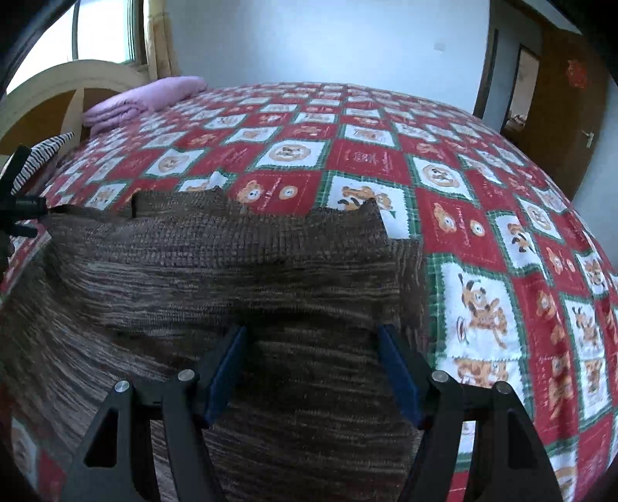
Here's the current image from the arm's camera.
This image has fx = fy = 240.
pixel (211,201) range from camera (cm): 19.7
pixel (372,190) or pixel (149,268) farther away: pixel (372,190)
measured depth of pixel (387,73) (cm): 134.2
direct distance pixel (387,73)–pixel (211,201) (cm): 198.1
range to pixel (131,397) (cm): 5.0
pixel (372,190)–pixel (253,68) distance (cm): 197.6
camera range to pixel (430,340) (cm): 12.2
distance pixel (149,268) to pixel (131,397) (cm): 10.6
